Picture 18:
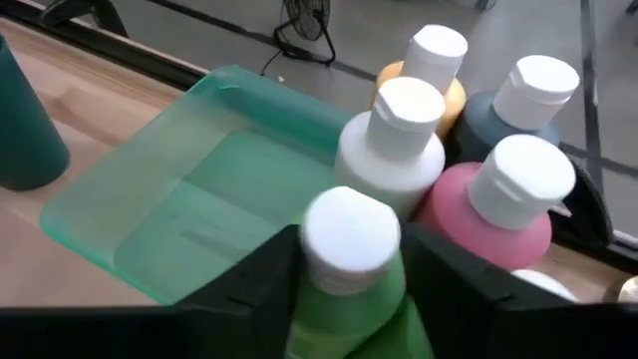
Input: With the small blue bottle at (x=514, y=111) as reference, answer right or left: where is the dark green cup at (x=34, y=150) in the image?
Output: left
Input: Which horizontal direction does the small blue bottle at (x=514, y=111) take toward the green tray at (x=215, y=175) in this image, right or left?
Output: left
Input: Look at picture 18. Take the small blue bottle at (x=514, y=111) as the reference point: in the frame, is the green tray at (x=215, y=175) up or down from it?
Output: down
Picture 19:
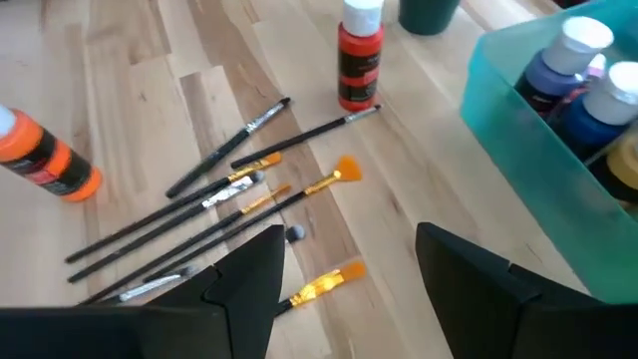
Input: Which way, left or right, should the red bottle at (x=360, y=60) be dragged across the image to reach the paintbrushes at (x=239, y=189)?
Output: left
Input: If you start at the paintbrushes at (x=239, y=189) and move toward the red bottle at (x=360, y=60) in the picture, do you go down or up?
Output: up
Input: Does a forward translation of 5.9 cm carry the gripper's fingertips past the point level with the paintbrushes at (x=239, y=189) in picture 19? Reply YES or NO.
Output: NO
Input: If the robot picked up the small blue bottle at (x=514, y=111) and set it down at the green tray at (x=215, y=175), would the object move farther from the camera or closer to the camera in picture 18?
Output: farther
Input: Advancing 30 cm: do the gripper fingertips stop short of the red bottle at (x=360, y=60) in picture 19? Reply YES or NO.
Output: NO
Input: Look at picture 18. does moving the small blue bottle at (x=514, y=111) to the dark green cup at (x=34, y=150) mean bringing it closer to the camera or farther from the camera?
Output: farther
